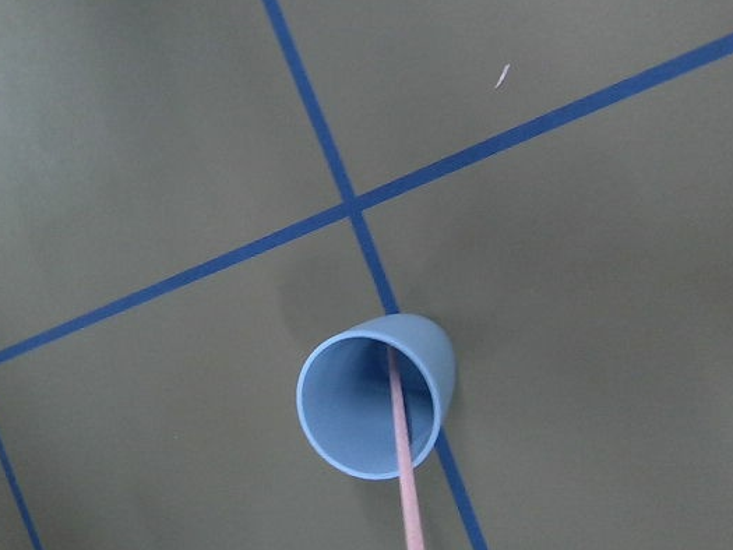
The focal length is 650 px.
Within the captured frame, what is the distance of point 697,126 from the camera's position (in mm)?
362

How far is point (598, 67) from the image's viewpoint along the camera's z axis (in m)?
0.374

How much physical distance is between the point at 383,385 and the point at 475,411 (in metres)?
0.062

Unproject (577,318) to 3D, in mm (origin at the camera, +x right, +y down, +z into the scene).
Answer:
(128, 27, 399)

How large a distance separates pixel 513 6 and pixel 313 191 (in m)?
0.171

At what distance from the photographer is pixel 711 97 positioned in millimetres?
358

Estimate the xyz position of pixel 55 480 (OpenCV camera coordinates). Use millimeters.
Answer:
(-275, 182, 564)

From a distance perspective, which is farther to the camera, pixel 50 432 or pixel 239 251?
pixel 50 432

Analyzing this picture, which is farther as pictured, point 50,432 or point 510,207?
point 50,432

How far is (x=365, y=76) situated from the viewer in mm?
419

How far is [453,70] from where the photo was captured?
40.0 cm

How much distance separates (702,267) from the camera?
37.3 centimetres

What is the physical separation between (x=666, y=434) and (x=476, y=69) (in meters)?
0.247

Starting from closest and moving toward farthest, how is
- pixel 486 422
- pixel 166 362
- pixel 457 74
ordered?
pixel 457 74, pixel 486 422, pixel 166 362

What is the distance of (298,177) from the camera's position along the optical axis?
44.5 cm

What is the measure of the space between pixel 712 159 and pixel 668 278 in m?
0.070

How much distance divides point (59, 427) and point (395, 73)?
1.352ft

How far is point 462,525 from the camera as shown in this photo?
444mm

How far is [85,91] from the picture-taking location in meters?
0.491

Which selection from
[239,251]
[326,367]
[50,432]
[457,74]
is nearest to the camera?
[326,367]

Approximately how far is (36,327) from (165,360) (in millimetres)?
132

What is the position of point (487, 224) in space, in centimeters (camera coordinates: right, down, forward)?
(7.6, -3.2, 40.8)

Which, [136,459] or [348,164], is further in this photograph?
[136,459]
